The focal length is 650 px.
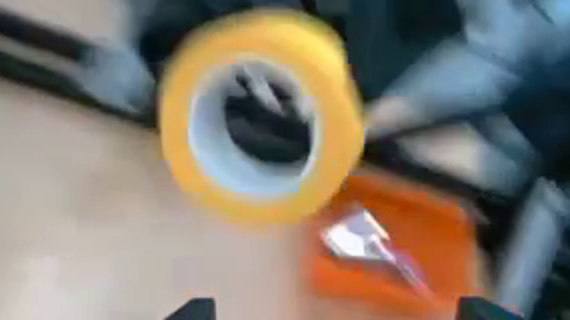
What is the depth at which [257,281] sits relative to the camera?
57.2 cm

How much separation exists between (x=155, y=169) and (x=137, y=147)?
3.0cm

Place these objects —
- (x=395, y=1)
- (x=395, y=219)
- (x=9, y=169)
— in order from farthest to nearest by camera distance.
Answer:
1. (x=395, y=219)
2. (x=9, y=169)
3. (x=395, y=1)

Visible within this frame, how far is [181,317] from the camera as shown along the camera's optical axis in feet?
0.313

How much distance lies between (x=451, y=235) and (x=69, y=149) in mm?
381

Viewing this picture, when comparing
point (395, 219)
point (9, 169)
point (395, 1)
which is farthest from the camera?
point (395, 219)

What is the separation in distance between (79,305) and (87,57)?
0.277 m

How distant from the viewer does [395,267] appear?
605 millimetres

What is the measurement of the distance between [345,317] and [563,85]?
28.1 cm

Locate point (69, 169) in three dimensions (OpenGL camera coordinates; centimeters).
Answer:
(-19.7, -0.9, -58.6)

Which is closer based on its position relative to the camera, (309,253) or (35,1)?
(309,253)

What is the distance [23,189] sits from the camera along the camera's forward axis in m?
0.557

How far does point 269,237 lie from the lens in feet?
1.999

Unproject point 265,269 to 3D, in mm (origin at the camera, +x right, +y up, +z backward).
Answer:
(-19, -100, -583)

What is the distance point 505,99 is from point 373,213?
0.545 feet

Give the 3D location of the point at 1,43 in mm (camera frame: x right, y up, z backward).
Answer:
(-283, 116, -647)

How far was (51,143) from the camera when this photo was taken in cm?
59.8

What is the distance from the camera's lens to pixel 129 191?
59.0cm

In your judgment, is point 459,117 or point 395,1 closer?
point 395,1

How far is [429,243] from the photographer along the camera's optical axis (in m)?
0.656

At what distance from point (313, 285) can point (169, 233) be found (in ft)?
0.455

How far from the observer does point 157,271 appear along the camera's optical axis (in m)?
0.547
